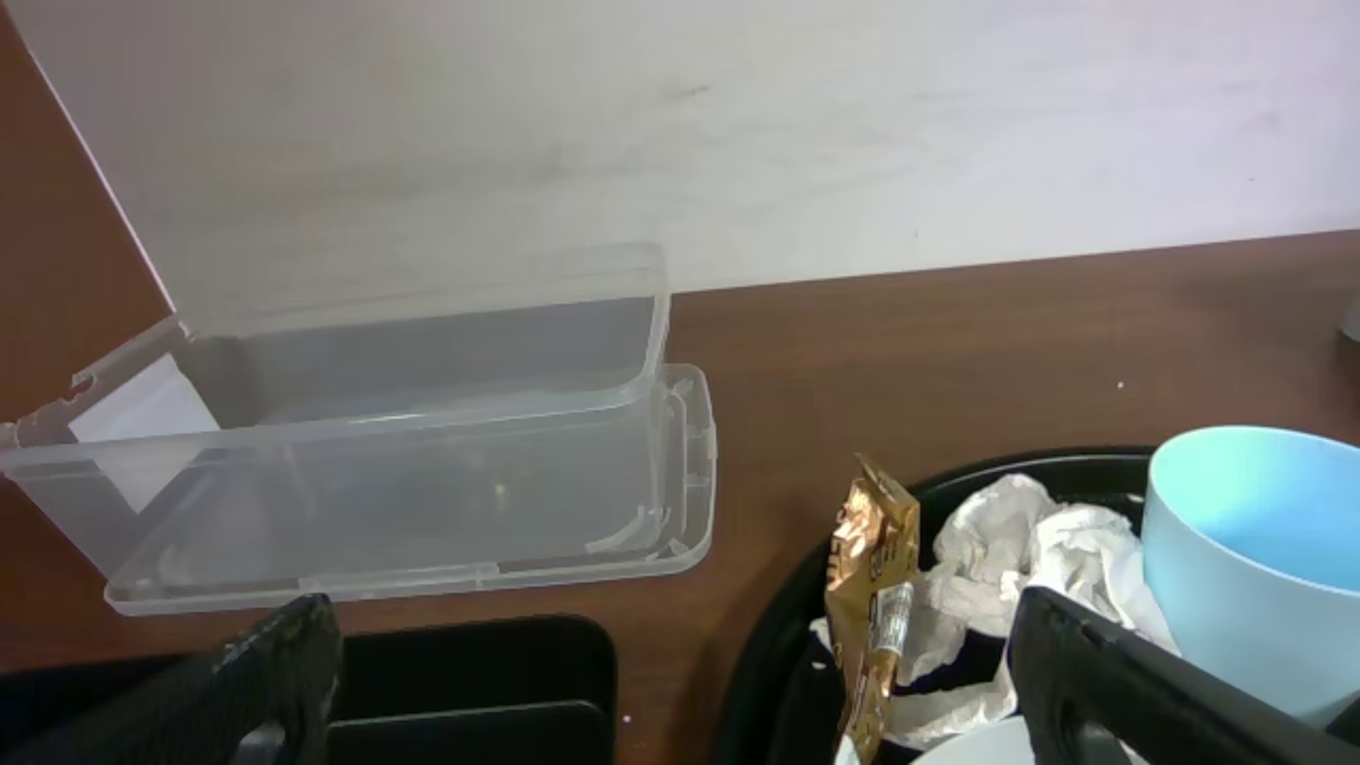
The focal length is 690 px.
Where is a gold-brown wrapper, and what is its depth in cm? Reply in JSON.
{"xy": [876, 540], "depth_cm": 28.2}
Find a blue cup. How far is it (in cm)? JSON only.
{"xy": [1254, 487], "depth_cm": 24.2}
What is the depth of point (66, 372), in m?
0.562
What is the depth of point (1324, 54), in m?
0.513
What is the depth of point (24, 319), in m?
0.532
